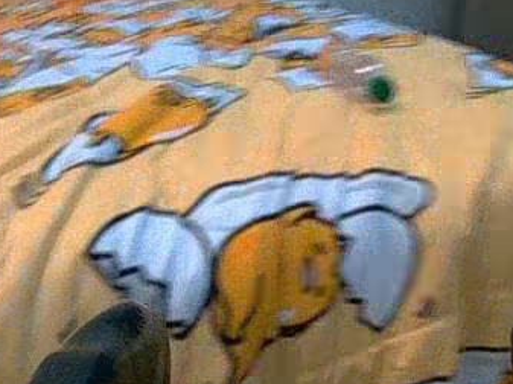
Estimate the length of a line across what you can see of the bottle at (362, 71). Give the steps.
Physical size ≈ 5.5 cm
Edge pixels: (350, 96), (371, 55)
Size in pixels = √((371 - 350)² + (96 - 55)²) = 46 px
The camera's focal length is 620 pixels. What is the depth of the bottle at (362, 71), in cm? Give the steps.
Distance from the camera = focal length · physical size / size in pixels = 620 · 5.5 / 46 = 74.1 cm
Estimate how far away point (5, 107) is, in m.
0.732
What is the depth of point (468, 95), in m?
0.728
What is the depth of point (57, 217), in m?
0.517
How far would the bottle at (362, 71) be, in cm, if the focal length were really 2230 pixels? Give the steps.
Distance from the camera = focal length · physical size / size in pixels = 2230 · 5.5 / 46 = 266.6 cm
